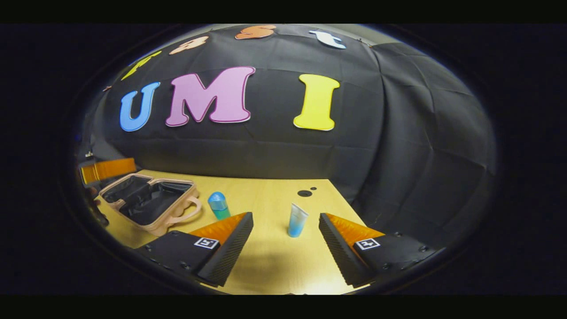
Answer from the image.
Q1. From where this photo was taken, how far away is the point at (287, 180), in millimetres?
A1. 586

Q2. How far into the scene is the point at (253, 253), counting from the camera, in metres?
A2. 0.218

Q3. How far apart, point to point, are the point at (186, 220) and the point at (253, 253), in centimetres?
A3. 22.3

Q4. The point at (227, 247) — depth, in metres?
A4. 0.070

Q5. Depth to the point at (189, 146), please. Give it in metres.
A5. 0.456

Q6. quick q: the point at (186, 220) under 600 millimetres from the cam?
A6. Yes

